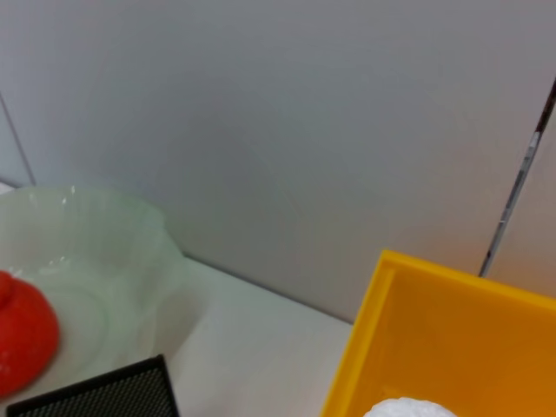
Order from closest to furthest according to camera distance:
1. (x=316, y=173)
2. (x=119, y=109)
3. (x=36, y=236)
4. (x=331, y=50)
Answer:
(x=331, y=50), (x=316, y=173), (x=119, y=109), (x=36, y=236)

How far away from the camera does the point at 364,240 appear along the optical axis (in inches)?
13.42

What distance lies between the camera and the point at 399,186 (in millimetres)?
302

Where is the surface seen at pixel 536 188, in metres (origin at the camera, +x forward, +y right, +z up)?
(0.267, 0.127, 0.010)

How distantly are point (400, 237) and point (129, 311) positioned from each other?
0.682ft

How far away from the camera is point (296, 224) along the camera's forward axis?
362 mm

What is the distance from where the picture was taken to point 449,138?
0.27 meters

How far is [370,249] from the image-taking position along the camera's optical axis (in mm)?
344

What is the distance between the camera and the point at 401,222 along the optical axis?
1.043 ft

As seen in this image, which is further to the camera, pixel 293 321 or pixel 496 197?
pixel 293 321

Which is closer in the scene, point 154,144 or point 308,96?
point 308,96

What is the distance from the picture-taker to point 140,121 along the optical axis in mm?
372

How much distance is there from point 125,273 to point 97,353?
0.07m

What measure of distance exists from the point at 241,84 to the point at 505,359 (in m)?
0.21

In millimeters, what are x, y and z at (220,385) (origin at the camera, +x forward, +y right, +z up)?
(360, -43, -120)

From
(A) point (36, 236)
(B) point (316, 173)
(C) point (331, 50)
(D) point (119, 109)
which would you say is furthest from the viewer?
(A) point (36, 236)

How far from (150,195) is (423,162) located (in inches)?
8.94

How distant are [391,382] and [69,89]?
30.7cm

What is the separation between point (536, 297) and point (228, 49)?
21.1cm

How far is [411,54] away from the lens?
25.3cm

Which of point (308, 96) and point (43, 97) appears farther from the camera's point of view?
point (43, 97)

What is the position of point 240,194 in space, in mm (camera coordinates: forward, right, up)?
(369, -31, 11)

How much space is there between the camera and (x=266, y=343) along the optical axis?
1.262 feet
